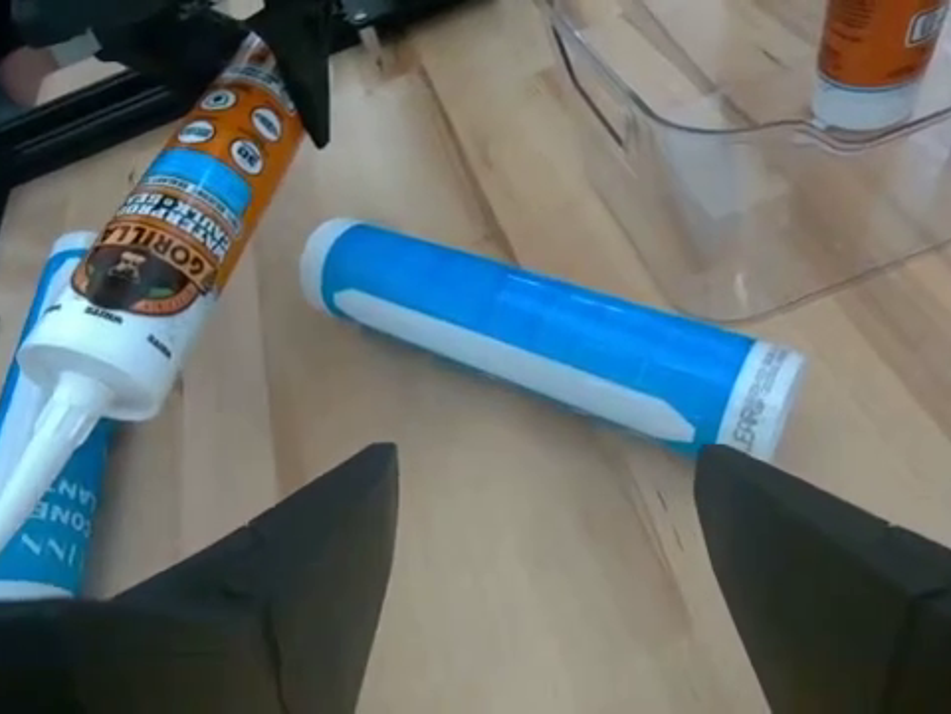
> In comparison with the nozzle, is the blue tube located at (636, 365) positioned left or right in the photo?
right
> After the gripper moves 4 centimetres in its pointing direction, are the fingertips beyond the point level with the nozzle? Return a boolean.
false
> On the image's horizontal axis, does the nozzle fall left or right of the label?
left
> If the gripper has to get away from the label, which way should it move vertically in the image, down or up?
down
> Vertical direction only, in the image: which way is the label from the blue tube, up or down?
up
